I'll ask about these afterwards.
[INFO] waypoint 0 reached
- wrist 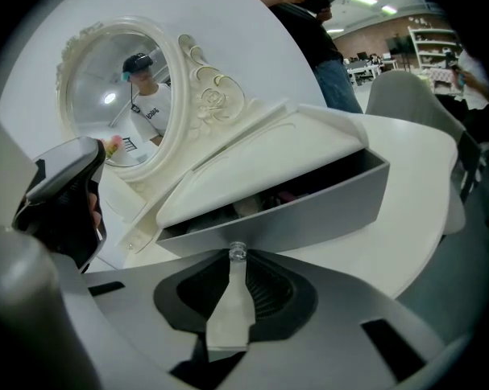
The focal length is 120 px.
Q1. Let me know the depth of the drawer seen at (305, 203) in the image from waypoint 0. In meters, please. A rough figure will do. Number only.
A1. 0.09

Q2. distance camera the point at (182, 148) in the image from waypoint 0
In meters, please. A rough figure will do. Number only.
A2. 0.33

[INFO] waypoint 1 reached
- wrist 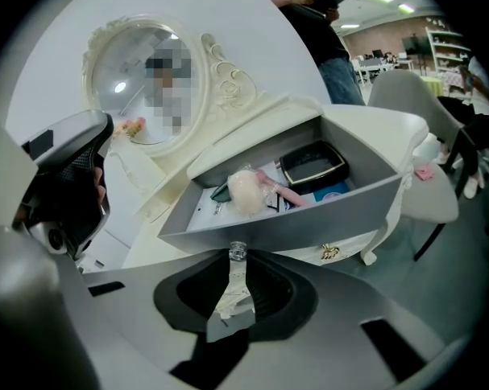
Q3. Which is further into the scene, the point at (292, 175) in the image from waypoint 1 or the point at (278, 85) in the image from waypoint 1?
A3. point at (278, 85) in the image from waypoint 1

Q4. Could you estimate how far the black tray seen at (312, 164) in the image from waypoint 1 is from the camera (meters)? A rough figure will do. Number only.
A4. 0.13

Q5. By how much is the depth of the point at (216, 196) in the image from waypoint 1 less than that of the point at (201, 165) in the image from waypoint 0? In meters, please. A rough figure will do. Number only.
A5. 0.07

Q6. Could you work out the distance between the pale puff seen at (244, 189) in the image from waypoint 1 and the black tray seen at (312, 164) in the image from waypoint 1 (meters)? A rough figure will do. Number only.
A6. 0.08

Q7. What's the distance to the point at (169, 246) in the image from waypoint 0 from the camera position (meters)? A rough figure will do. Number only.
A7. 0.14

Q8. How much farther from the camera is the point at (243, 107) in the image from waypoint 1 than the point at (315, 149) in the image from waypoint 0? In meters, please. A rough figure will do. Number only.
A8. 0.29

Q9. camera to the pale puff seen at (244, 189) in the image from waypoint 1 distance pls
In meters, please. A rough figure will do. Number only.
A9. 0.14

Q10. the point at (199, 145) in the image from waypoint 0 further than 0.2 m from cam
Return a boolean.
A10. true

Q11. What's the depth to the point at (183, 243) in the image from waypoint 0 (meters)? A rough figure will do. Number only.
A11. 0.13

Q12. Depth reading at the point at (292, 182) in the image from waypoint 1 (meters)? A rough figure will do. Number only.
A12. 0.13

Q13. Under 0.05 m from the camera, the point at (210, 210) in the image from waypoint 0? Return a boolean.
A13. false

